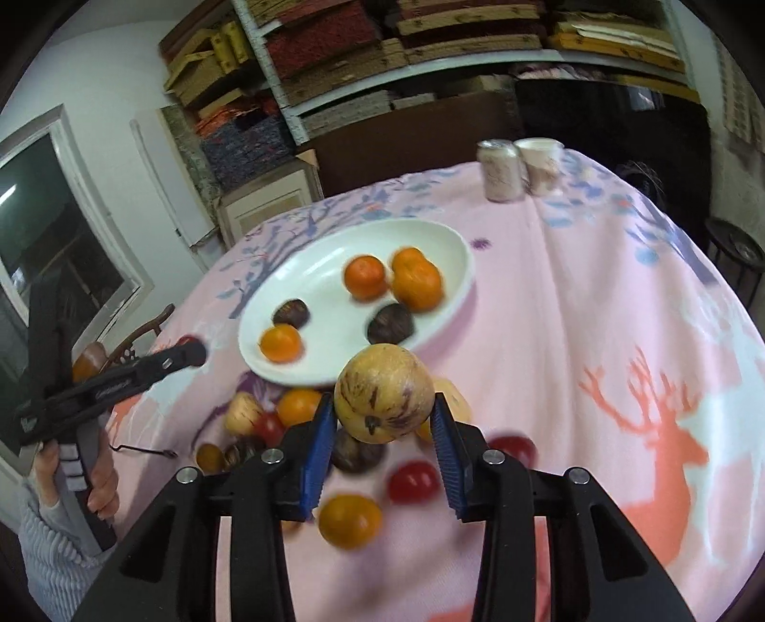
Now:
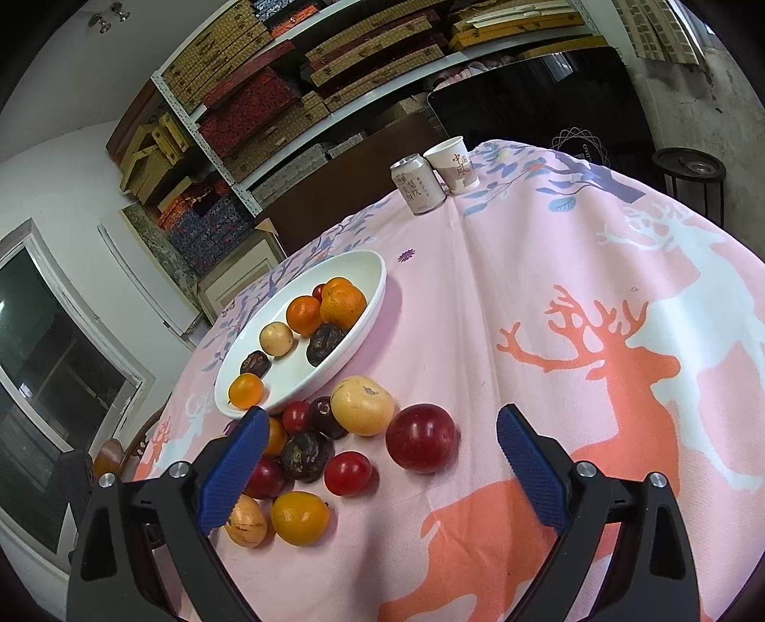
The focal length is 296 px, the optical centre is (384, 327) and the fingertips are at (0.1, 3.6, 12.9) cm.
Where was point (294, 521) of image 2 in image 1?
[348, 523]
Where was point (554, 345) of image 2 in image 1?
[629, 406]
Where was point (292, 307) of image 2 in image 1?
[355, 266]
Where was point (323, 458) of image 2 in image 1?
[381, 456]
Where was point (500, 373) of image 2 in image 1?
[579, 410]
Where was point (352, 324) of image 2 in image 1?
[426, 308]
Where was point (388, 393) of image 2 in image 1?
[465, 399]
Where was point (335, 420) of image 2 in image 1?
[407, 423]
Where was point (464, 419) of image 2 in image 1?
[540, 447]
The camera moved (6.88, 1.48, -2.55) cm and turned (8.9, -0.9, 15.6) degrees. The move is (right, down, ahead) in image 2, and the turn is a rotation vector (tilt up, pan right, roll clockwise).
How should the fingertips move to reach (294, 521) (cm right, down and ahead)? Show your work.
Match in image 1: (348, 523)
Lens distortion: too large to triangulate
Depth ≈ 14.0 cm
Right of the camera ≈ -5.3 cm
Down from the camera ≈ 11.4 cm
Offset = (right, down, depth) - fingertips = (-5.3, 11.4, 14.0) - (0.1, 3.6, 12.9) = (-5.4, 7.8, 1.1) cm
Is that point where the fingertips would close? no
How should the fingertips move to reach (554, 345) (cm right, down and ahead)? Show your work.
Match in image 1: (629, 406)
Lens distortion: too large to triangulate
Depth ≈ 15.7 cm
Right of the camera ≈ 10.3 cm
Down from the camera ≈ 1.1 cm
Offset = (right, down, depth) - fingertips = (10.3, 1.1, 15.7) - (0.1, 3.6, 12.9) = (10.2, -2.5, 2.8) cm
Is that point where the fingertips would close? no
